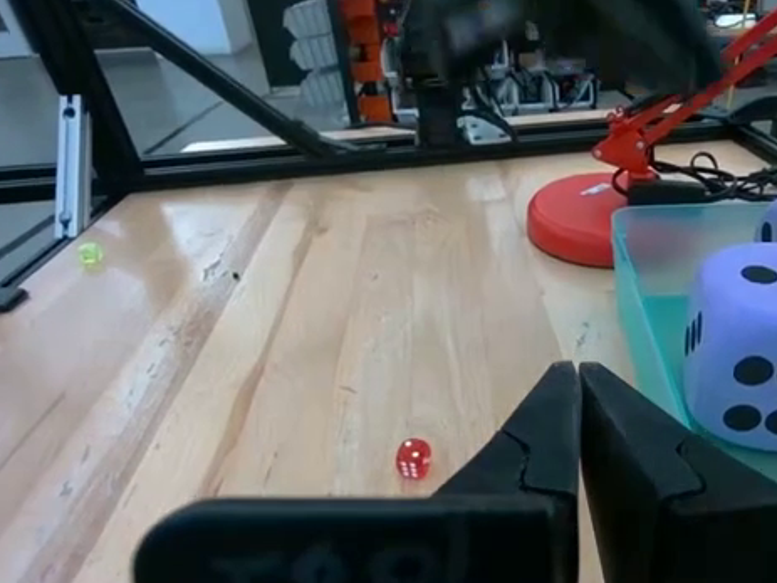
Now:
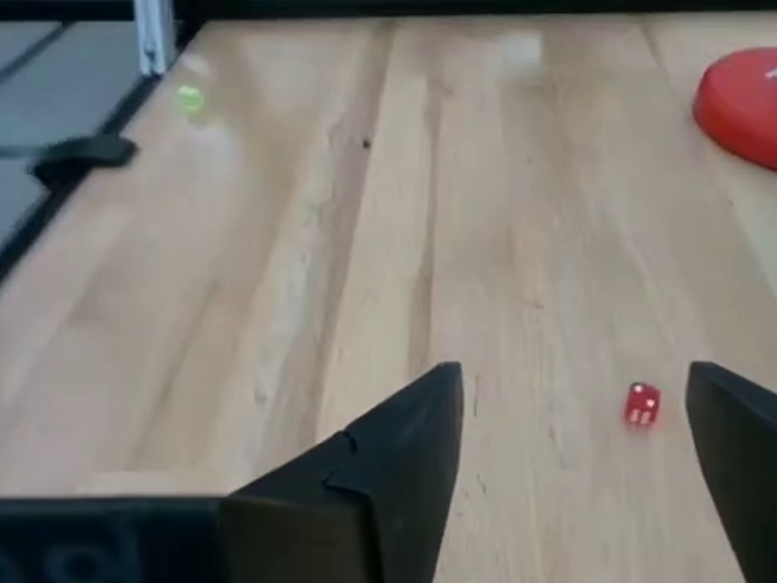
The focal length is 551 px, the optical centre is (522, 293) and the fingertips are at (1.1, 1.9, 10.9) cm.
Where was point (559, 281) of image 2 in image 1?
[374, 369]
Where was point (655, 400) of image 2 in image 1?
[421, 452]
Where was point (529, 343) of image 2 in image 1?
[332, 421]
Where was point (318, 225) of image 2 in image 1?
[171, 344]
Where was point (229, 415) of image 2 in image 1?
[29, 509]
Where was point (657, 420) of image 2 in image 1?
[426, 469]
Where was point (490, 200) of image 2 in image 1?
[332, 311]
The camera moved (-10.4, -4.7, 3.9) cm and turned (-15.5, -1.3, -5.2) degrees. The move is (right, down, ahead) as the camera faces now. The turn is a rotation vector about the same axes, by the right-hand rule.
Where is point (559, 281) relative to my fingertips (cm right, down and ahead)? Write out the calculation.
In image 1: (374, 369)
Lens distortion: small
Corrected for the turn = (374, 369) rotated by (15.5, 1.3, 5.2) degrees = (388, 206)
Disparity in x = 388 - 559 = -171 px
Pixels from centre = 388 - 522 = -134 px
Depth = (focal length × move right - pixels from centre × move ahead) / disparity = (551 × (-10.4) - (-134) × 3.9) / (-171) = (-5730.4 - (-522.6)) / (-171) = -5207.8 / (-171) = 30.5 cm
Right of the camera = (x - centre x) × depth / focal length = (559 - 522) × 30.5 / 551 = 2.0 cm
Down from the camera = (y - centre y) × depth / focal length = (281 - 293) × 30.5 / 551 = -0.7 cm
From the fingertips = (right, down, depth) - fingertips = (2.0, -0.7, 30.5) - (1.1, 1.9, 10.9) = (0.9, -2.6, 19.6) cm
Between the fingers? no
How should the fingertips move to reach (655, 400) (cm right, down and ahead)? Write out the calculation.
In image 1: (421, 452)
Lens distortion: small
Corrected for the turn = (421, 452) rotated by (15.5, 1.3, 5.2) degrees = (431, 290)
Disparity in x = 431 - 655 = -224 px
Pixels from centre = 431 - 522 = -91 px
Depth = (focal length × move right - pixels from centre × move ahead) / disparity = (551 × (-10.4) - (-91) × 3.9) / (-224) = (-5730.4 - (-354.9)) / (-224) = -5375.5 / (-224) = 24.0 cm
Right of the camera = (x - centre x) × depth / focal length = (655 - 522) × 24.0 / 551 = 5.8 cm
Down from the camera = (y - centre y) × depth / focal length = (400 - 293) × 24.0 / 551 = 4.7 cm
From the fingertips = (right, down, depth) - fingertips = (5.8, 4.7, 24.0) - (1.1, 1.9, 10.9) = (4.7, 2.8, 13.1) cm
Between the fingers? no
